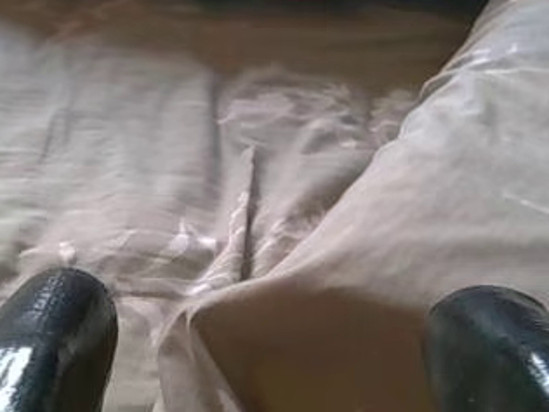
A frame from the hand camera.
Who's closer to the camera, the spot at pixel 480,132 or the spot at pixel 548,219?

the spot at pixel 548,219

Depth-wise, the spot at pixel 508,318 or the spot at pixel 216,190: which comes first?

the spot at pixel 508,318

Tell me whether the spot at pixel 402,152 is closer to the camera than the spot at pixel 294,199. True or false?

true

Estimate the distance from the camera to the spot at pixel 548,172.

approximately 0.391 meters

Distance of the spot at pixel 508,318 relative to the spot at pixel 294,199?

approximately 0.425 meters

